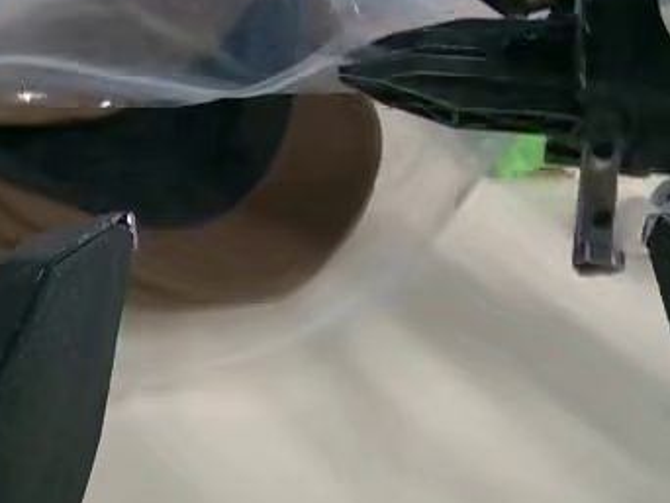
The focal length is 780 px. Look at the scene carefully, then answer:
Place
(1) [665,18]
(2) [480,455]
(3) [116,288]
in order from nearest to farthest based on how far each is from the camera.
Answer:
(3) [116,288] < (1) [665,18] < (2) [480,455]

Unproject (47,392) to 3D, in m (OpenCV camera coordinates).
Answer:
(-0.027, 0.013, 0.073)

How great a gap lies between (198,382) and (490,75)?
14.9cm

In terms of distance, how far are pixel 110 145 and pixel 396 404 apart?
162 millimetres

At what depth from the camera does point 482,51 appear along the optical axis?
235 millimetres

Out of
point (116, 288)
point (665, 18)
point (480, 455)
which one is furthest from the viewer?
point (480, 455)

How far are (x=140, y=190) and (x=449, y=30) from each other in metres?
0.147

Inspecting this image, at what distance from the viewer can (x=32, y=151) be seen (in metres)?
0.308

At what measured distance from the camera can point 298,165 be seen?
1.110 feet

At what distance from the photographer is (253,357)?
0.992ft

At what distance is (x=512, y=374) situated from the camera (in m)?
0.351

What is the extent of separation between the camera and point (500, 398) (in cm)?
33.6

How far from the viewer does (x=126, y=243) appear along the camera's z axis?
102mm

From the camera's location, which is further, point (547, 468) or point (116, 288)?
point (547, 468)

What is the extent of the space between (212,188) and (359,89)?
89 millimetres

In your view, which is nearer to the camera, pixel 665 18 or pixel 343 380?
pixel 665 18

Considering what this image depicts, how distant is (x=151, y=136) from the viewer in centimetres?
34.1

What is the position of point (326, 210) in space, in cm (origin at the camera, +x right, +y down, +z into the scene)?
(-0.4, -1.8, 33.1)

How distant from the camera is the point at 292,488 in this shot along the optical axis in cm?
26.4

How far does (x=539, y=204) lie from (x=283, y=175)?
8.69 inches

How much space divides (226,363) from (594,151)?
0.156 m

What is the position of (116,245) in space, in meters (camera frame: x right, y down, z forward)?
(-0.028, -0.001, 0.097)
